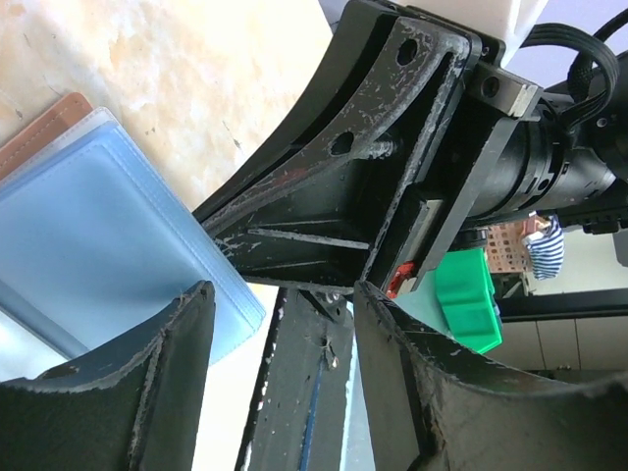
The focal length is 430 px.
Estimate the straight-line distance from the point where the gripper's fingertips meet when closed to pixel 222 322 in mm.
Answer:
26

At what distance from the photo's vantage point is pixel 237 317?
15.5 cm

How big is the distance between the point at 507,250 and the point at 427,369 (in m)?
0.803

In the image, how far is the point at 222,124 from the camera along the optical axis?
10.62 inches

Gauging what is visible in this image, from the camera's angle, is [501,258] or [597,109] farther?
[501,258]

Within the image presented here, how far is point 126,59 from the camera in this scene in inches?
7.99

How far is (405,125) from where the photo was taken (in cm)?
14.3

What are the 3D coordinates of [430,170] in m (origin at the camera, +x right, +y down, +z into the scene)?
(0.041, -0.023, 0.154)

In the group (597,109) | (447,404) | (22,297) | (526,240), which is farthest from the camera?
(526,240)

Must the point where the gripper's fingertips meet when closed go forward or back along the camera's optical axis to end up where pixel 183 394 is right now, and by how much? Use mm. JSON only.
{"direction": "back", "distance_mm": 47}

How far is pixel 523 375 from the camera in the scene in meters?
0.073

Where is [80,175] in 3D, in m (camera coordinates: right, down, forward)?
(-0.068, -0.018, 0.119)

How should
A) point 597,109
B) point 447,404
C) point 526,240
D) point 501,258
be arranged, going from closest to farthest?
point 447,404
point 597,109
point 526,240
point 501,258

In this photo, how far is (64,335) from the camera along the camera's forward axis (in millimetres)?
140

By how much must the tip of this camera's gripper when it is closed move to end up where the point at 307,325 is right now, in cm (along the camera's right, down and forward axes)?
(0.6, 4.9, 17.4)

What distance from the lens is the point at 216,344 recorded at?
15.5 centimetres

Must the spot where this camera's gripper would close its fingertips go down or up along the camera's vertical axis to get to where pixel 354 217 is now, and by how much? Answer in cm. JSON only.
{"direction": "up", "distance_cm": 2.6}

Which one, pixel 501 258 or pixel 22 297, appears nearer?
pixel 22 297

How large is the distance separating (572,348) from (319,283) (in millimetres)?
4844

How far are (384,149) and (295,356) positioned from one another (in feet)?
0.648

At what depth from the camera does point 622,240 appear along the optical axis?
955 millimetres

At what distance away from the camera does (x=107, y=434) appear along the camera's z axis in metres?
0.059

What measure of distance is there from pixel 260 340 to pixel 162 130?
141 mm

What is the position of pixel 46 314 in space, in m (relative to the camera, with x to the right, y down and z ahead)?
(-0.090, 0.026, 0.135)

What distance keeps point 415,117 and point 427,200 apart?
1.13 inches

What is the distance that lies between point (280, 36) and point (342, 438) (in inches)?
13.48

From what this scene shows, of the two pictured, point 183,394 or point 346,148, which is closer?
point 183,394
